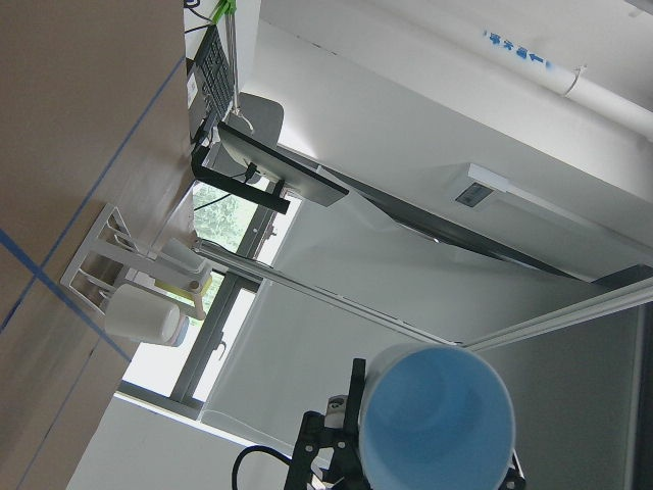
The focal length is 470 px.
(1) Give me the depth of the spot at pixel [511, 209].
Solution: 2.88 m
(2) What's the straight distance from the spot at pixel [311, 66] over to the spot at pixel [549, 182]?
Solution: 1.40 m
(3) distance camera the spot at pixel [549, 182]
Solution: 2.55 m
